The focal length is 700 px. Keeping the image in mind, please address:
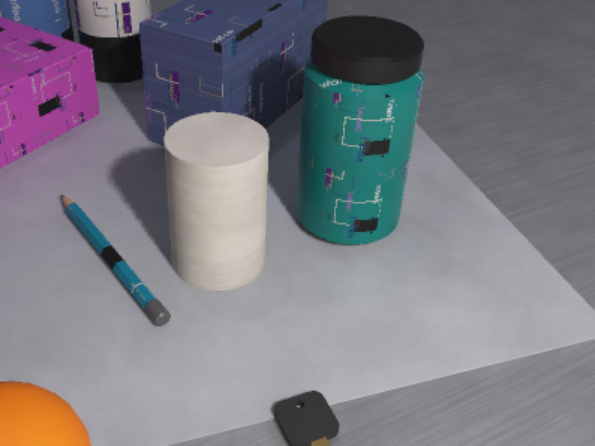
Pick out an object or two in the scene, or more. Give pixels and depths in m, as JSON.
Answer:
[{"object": "jar", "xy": [357, 127], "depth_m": 0.364}, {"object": "key", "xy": [315, 434], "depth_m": 0.312}, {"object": "cylinder", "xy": [218, 199], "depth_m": 0.346}]

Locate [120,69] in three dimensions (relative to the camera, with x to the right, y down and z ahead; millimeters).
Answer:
(-144, -125, 562)

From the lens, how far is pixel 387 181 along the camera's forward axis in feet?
1.281

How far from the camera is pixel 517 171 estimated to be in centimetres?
49.7

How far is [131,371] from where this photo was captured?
0.337 meters

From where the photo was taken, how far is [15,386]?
0.843ft

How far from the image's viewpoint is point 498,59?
64.6cm

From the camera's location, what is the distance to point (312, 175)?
39.6 cm

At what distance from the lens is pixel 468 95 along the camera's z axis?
58.6cm

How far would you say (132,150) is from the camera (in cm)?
49.0
